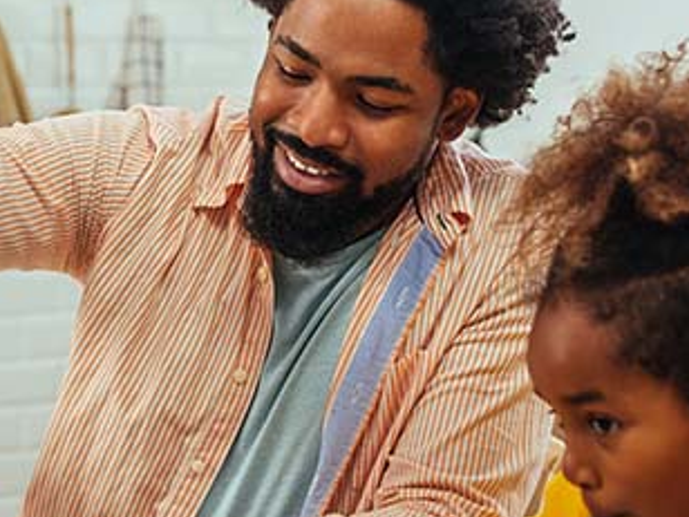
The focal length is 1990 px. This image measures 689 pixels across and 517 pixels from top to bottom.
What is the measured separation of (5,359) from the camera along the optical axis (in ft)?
11.1

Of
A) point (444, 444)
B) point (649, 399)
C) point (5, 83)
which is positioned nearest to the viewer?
point (649, 399)

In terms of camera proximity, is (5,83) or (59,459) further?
(5,83)

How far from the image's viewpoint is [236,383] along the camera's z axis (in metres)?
1.91

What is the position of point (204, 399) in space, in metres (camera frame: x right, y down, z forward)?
(-0.13, 0.14, 1.91)

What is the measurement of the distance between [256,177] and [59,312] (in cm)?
158

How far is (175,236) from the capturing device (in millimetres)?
1979

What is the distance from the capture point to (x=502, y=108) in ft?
6.71

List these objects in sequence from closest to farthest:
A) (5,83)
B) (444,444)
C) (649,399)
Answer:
(649,399)
(444,444)
(5,83)

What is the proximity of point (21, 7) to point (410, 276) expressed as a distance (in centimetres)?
162

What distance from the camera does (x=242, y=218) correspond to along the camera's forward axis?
1.96 metres

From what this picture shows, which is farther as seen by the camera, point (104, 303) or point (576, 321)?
point (104, 303)

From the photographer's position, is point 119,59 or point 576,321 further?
point 119,59

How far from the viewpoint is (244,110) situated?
83.1 inches

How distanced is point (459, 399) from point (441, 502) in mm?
106

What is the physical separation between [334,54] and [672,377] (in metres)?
0.59

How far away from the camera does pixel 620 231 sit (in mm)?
1435

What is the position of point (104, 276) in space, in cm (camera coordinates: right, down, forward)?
(-24, 2, 198)

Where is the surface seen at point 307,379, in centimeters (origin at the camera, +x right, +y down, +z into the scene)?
(-4, 12, 191)

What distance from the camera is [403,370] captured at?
184 cm

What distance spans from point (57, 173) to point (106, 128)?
0.08 m

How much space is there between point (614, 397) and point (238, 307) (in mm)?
626

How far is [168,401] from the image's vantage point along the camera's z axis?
1.91 metres
